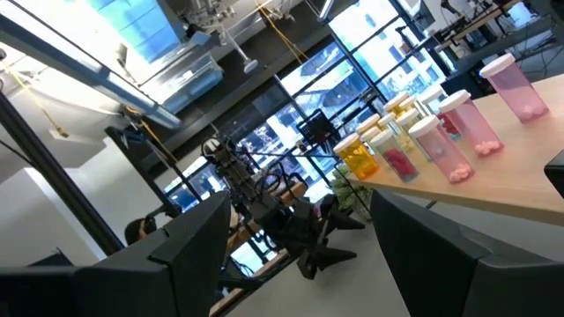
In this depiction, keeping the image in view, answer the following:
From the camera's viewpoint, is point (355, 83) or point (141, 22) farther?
point (355, 83)

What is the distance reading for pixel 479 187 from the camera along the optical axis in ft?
0.73

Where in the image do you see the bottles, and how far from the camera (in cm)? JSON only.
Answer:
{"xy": [423, 140], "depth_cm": 25.1}

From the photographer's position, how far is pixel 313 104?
9.064ft

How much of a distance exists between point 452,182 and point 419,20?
3.26m

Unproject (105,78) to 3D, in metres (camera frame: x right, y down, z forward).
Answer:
(-0.889, -0.397, 1.463)

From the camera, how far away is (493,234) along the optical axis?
376 millimetres

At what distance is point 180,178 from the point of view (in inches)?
84.14

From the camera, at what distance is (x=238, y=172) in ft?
2.22

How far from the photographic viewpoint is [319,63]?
9.218 feet

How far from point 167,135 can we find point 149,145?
0.21 m

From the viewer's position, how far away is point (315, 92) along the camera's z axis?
2.78 m

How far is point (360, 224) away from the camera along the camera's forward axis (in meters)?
0.60

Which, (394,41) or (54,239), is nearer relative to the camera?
(54,239)

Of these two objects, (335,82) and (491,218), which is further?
(335,82)

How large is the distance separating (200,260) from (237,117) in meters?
2.51

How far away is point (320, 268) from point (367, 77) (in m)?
2.67

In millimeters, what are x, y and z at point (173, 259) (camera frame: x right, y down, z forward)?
(-22, 21, 60)
